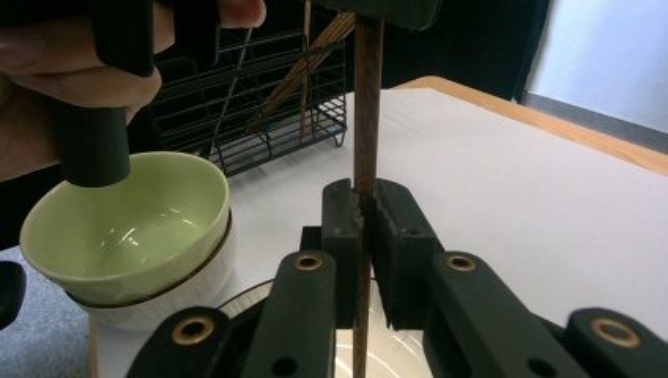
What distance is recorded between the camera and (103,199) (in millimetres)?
259

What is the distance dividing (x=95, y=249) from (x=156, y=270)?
0.100 meters

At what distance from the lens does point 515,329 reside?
2.04 inches

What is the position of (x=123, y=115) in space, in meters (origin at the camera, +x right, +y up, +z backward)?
(-0.083, 0.029, -0.135)

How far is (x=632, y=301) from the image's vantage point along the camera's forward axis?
0.777 ft

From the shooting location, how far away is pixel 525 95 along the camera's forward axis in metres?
1.813

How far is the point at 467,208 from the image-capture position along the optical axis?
0.325m

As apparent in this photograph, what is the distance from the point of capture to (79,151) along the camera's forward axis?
0.129 metres

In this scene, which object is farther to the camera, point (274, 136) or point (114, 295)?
point (274, 136)

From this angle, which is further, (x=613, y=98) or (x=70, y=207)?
(x=613, y=98)

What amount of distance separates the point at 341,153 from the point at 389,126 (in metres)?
0.090

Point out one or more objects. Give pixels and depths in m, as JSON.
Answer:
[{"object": "chopstick", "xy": [366, 101], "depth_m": 0.082}]

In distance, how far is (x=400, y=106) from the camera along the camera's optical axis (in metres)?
0.512

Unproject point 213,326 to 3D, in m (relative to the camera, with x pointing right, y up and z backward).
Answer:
(-0.019, -0.022, -0.055)

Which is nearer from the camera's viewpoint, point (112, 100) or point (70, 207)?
point (112, 100)

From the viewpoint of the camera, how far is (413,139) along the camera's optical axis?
433mm

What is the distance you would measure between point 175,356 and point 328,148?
39.2 cm

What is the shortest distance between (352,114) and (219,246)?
32.9 cm
